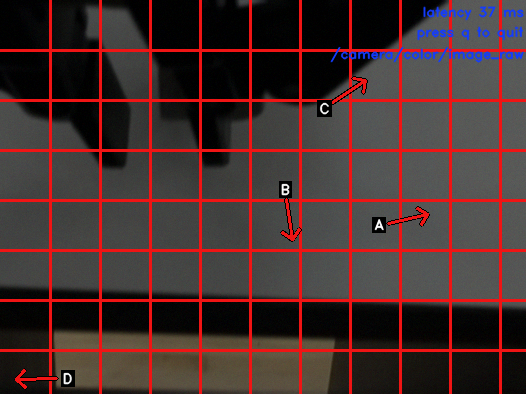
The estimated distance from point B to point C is 6.6 centimeters.
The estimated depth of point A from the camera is 21.7 centimeters.
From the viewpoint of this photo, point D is 57.3 centimeters away.
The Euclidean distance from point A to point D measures 50.8 centimeters.
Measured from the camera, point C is 20.0 centimeters away.
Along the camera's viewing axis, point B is 21.5 centimeters out.
